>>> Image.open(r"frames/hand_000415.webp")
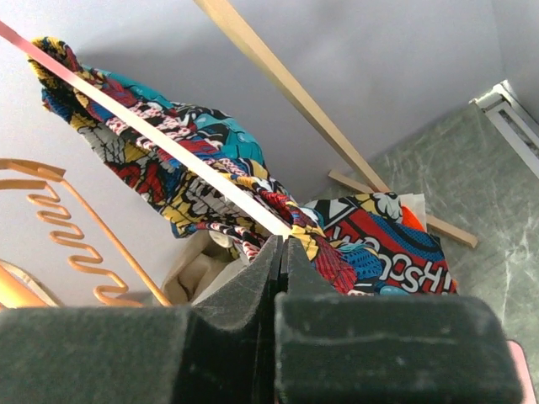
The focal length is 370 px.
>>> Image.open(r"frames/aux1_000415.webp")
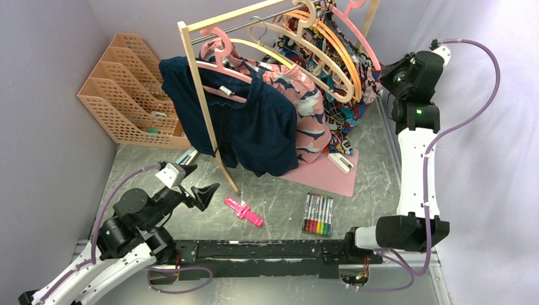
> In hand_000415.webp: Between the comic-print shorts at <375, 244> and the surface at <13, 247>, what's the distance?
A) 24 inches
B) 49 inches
A) 24 inches
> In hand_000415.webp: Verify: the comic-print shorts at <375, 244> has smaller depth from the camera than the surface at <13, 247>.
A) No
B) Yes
B) Yes
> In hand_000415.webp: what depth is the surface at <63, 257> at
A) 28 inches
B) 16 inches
A) 28 inches
